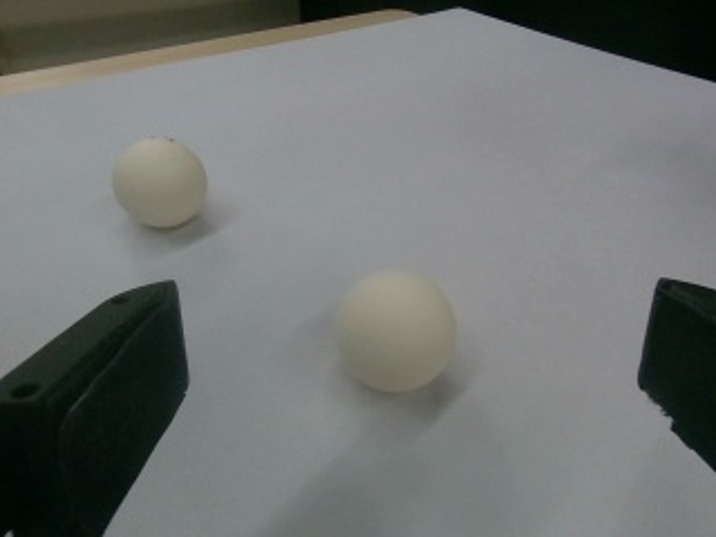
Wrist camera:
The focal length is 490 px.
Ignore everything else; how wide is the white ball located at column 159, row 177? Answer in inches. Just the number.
1.5
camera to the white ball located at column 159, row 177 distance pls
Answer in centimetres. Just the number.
20.2
